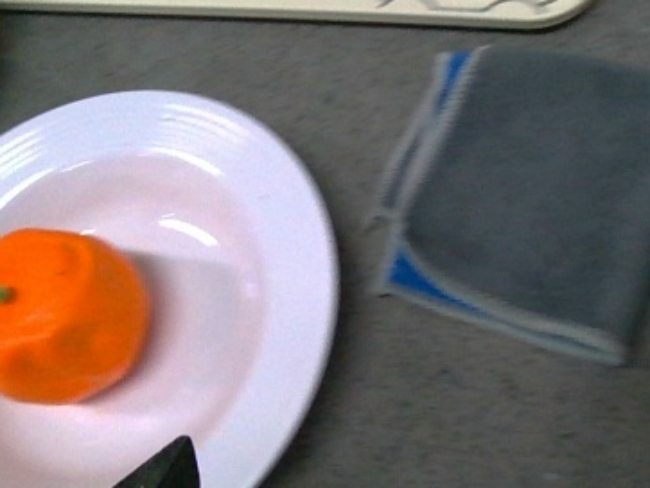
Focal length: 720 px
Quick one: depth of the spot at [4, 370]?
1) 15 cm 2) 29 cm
2
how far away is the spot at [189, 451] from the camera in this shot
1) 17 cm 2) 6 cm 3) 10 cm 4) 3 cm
3
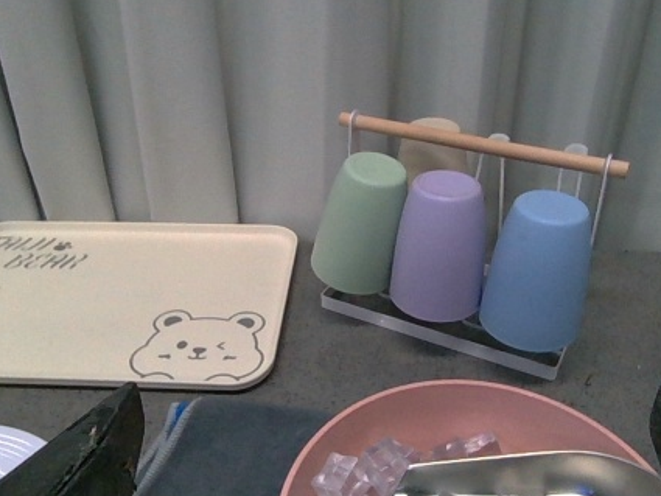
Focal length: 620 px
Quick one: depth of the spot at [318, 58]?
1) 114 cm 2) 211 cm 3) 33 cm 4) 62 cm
4
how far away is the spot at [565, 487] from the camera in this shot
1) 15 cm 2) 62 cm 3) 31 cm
3
